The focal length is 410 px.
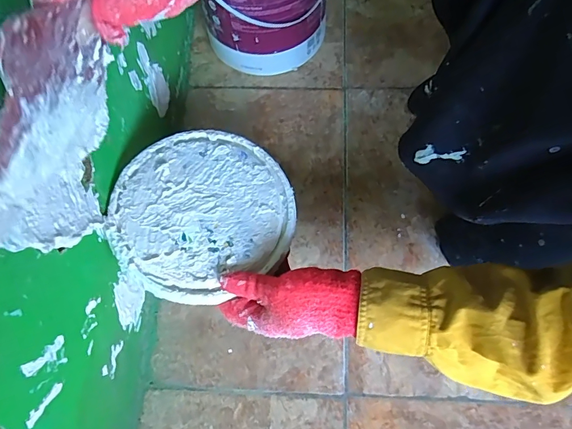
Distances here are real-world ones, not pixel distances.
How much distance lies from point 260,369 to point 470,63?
0.366 m

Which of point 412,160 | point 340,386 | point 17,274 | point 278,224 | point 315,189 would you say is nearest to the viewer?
point 17,274

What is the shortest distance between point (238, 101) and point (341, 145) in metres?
0.163

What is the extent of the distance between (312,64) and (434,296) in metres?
0.404

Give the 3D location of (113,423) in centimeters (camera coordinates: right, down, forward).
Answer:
(-17.3, 20.9, 41.2)

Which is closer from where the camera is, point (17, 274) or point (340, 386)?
point (17, 274)

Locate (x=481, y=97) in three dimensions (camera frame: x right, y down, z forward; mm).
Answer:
(126, -76, 265)

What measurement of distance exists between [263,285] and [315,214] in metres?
0.182

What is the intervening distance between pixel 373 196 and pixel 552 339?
275 millimetres

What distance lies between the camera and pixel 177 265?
1.248 feet

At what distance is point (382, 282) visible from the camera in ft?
1.134

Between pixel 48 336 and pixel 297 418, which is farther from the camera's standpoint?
pixel 297 418

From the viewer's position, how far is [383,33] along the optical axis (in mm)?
617

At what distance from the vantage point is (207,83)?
1.976 ft

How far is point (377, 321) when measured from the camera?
0.329m

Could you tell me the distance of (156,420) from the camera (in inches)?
17.54

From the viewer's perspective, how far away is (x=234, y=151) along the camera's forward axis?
1.404 feet

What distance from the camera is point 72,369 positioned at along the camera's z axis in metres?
0.340

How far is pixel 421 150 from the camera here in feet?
1.108

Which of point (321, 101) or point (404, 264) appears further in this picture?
point (321, 101)

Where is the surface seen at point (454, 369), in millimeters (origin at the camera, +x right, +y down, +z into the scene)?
(138, 127, 335)

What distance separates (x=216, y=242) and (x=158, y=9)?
0.216 m

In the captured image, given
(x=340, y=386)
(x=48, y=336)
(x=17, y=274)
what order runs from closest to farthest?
(x=17, y=274) → (x=48, y=336) → (x=340, y=386)
